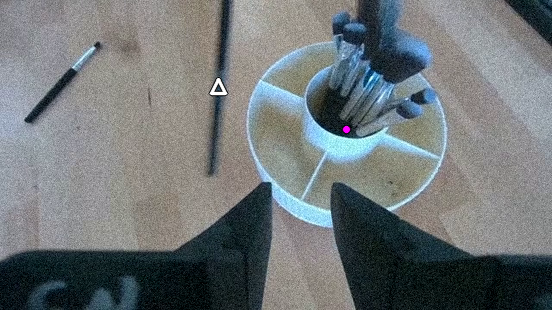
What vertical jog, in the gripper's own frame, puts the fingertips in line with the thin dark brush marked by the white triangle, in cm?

0.8 centimeters up

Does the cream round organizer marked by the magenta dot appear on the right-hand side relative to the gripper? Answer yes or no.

yes

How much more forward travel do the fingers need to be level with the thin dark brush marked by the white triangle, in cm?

28.1 centimeters

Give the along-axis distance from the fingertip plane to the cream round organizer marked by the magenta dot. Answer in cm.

11.1 centimeters

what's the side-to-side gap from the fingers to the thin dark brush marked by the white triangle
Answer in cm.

8.4 centimeters to the left

